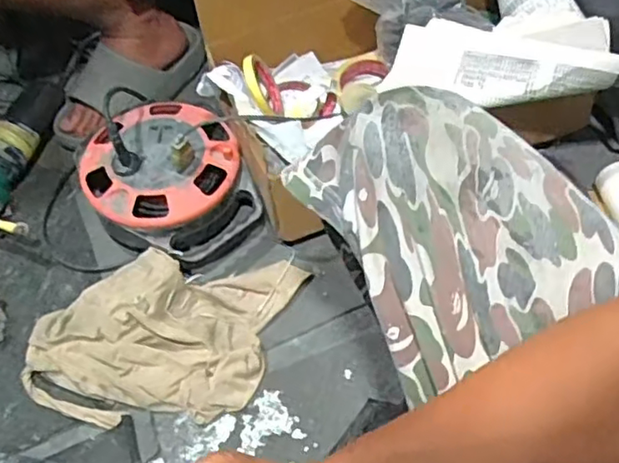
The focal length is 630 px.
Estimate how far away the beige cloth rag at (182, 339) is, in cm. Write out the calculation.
Opposite edges: (27, 341), (264, 361)
Physical span ≈ 27.9 cm
Apparent span = √((264 − 27)² + (361 − 341)²) = 238 px
Distance from the camera = focal length × physical span / apparent span = 630 × 27.9 / 238 = 73.9 cm
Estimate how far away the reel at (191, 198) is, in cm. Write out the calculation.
Opposite edges: (124, 112), (217, 260)
Physical span ≈ 22.6 cm
Apparent span = √((217 − 124)² + (260 − 112)²) = 175 px
Distance from the camera = focal length × physical span / apparent span = 630 × 22.6 / 175 = 81.4 cm
